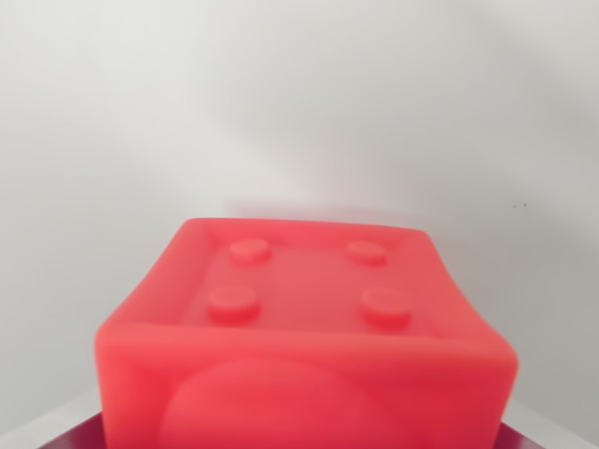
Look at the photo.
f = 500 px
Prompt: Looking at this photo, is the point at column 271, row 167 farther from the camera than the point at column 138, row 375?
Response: Yes.

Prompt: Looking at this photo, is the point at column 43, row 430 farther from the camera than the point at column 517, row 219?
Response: No.

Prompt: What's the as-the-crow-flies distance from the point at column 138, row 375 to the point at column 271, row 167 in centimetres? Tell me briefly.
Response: Straight line: 7 centimetres.

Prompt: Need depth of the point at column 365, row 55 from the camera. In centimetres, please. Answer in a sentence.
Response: The camera is 13 centimetres from the point at column 365, row 55.

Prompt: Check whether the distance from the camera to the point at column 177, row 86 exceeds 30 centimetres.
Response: No.

